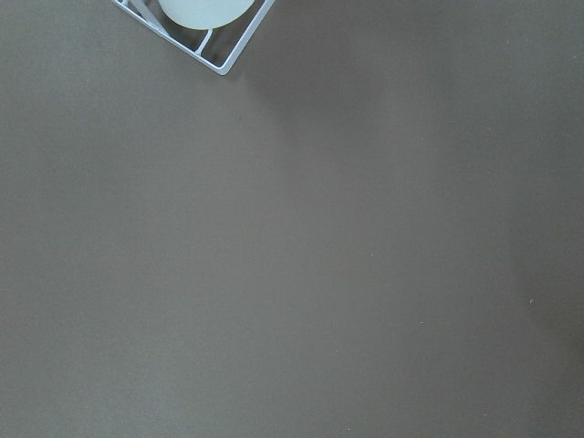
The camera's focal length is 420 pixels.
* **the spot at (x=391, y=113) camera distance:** 35.6 cm
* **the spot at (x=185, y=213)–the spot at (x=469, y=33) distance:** 28.3 cm
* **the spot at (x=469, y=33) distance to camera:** 35.3 cm
